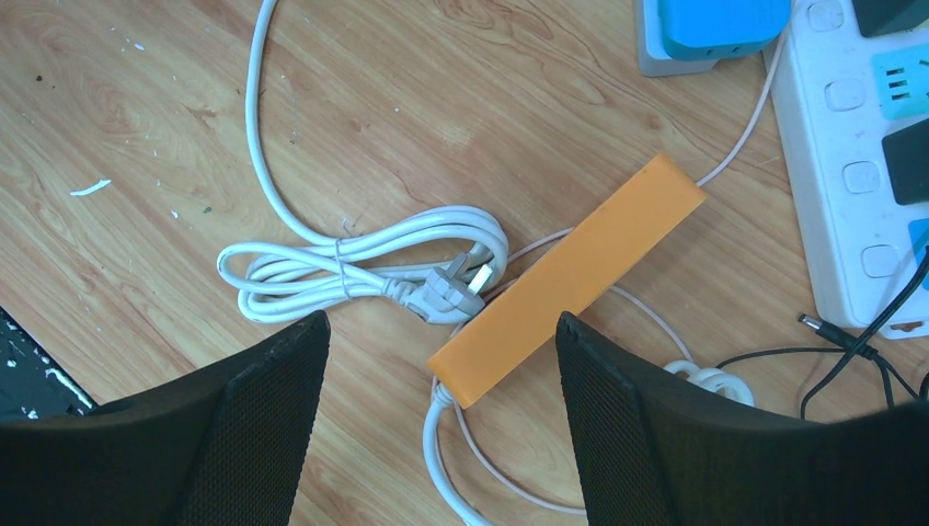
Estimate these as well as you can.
Relative to my fingers, the orange socket strip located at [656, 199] is on my right.
The approach-axis offset between the TCP and the orange socket strip is 0.084 m.
